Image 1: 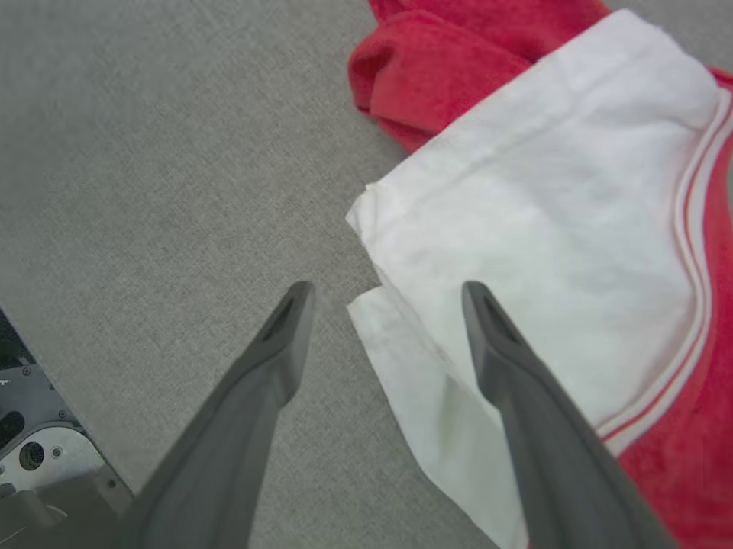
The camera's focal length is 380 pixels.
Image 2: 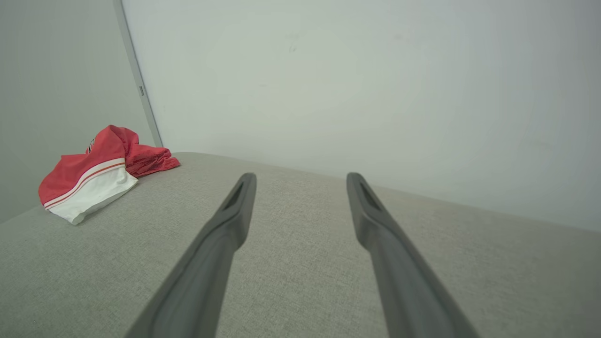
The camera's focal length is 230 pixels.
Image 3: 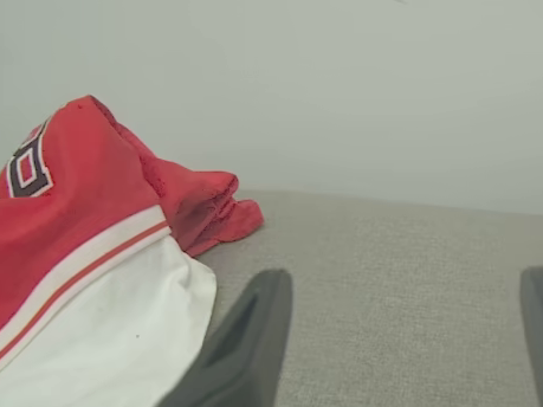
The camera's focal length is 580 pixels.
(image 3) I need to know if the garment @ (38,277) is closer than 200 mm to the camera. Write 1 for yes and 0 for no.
0
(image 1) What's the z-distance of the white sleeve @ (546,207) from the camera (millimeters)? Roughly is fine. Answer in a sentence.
The photo places the white sleeve @ (546,207) at a depth of 119 mm.
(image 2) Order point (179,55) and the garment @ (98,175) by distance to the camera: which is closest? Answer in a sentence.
Between point (179,55) and the garment @ (98,175), the one closer to the camera is the garment @ (98,175).
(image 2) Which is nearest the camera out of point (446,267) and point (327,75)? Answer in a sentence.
Of point (446,267) and point (327,75), the shallower in depth is point (446,267).
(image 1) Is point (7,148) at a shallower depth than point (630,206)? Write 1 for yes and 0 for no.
0
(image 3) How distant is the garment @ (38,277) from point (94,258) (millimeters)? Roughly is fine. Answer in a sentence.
Between point (94,258) and the garment @ (38,277), the distance is 29 mm.
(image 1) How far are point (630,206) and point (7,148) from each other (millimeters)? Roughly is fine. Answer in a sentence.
Going straight from point (630,206) to point (7,148) covers 274 mm.
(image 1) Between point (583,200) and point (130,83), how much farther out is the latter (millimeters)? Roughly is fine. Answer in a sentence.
Compared with point (583,200), point (130,83) is farther from the lens by 61 mm.
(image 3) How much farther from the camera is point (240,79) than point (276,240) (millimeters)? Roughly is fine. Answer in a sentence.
The range offset of point (240,79) beyond point (276,240) is 303 mm.
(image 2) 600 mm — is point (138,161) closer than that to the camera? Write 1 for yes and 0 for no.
1
